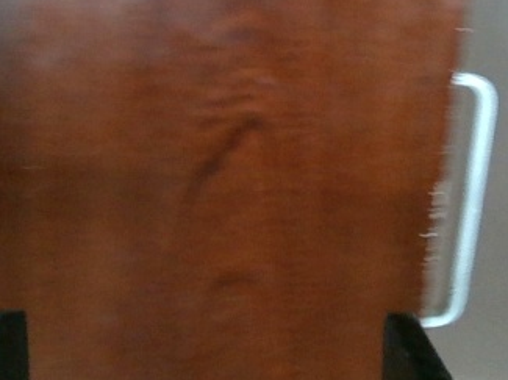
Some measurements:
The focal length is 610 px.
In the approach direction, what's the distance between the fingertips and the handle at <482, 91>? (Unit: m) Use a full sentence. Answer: In the pointing direction, the distance still to close between the jaws and the handle at <482, 91> is 0.346 m.
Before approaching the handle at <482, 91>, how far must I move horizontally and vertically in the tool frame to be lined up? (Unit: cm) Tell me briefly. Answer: It's 20.9 cm right and 5.1 cm up.
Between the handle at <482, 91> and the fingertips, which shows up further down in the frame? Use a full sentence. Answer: In the frame, the fingertips appear further down.
